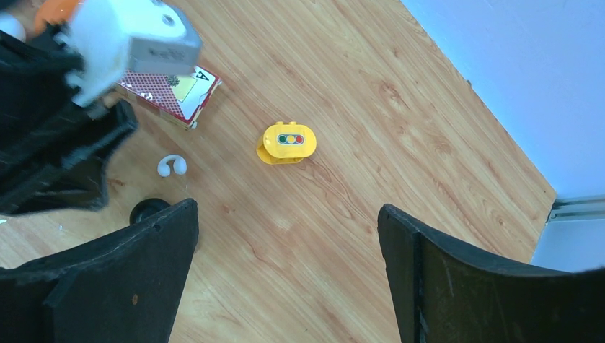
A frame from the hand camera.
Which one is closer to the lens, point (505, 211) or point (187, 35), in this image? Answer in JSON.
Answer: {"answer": "point (187, 35)"}
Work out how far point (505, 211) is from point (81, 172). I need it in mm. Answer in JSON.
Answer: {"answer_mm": 574}
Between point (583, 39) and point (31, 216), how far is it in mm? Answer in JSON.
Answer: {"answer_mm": 662}
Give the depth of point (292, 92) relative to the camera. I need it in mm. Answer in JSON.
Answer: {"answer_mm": 393}
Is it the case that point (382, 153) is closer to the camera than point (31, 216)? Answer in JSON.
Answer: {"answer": false}
